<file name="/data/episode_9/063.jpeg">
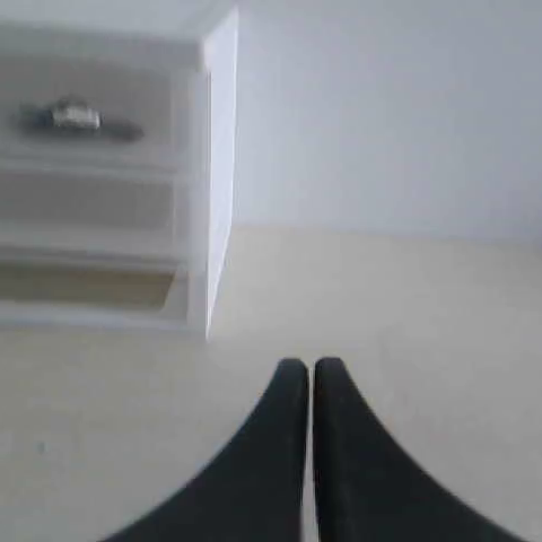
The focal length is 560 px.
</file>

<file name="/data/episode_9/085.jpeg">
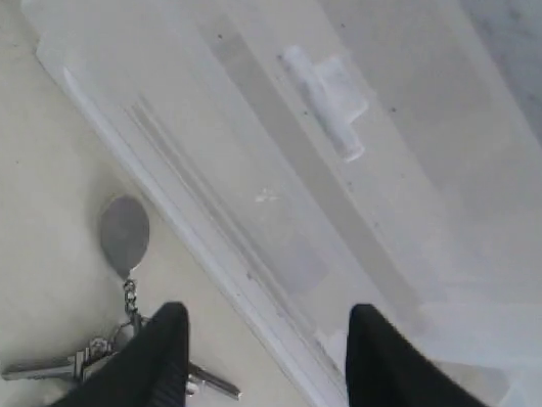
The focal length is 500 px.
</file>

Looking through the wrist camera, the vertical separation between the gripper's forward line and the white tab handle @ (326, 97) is 5 centimetres up.
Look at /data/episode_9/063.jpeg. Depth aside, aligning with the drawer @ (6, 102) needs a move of 21 centimetres left and 3 centimetres up.
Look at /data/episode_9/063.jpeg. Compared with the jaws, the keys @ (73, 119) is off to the left.
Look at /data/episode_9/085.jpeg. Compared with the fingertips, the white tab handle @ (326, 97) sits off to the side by 1 centimetre right.
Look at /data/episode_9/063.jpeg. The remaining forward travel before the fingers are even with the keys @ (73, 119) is 30 centimetres.
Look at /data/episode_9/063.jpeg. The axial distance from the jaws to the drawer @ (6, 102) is 30 centimetres.
